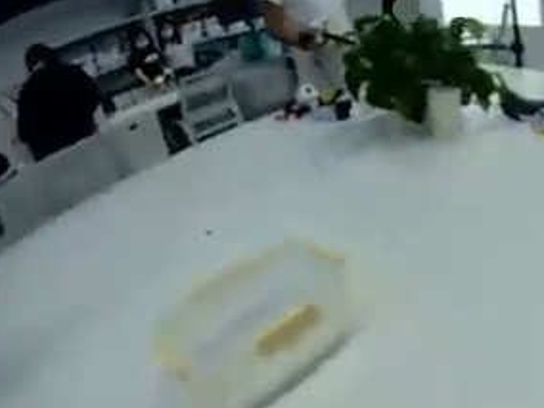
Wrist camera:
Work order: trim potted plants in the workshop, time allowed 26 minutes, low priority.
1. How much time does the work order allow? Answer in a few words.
26 minutes
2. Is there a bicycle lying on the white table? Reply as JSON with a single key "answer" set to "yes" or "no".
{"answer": "no"}
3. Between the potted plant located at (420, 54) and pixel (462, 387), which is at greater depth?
The potted plant located at (420, 54)
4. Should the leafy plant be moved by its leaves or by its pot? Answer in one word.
Pot
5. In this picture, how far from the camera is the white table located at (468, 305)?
Approx. 37 cm
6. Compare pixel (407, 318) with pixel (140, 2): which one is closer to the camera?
Pixel (407, 318)
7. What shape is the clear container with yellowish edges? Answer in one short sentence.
It is roughly rectangular.
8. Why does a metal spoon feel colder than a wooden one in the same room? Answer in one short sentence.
Metal conducts heat away from your hand faster than wood does.
